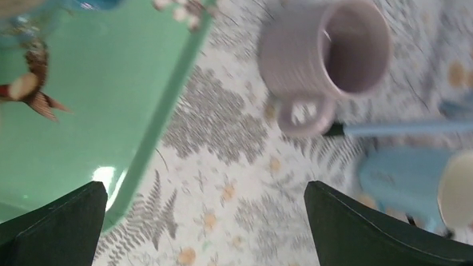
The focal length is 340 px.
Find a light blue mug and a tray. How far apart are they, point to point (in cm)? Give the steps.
Light blue mug: pixel (423, 181), depth ≈ 34.5 cm
Tray: pixel (125, 51), depth ≈ 29.9 cm
Gap in the image plane ≈ 31.4 cm
Depth gap = 34.5 - 29.9 = 4.6 cm
Distance = sqrt(gap in the image plane^2 + depth gap^2) = sqrt(31.4^2 + 4.6^2) = 31.7 cm
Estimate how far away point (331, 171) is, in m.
0.417
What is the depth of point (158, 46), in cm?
31.0
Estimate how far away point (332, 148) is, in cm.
41.5
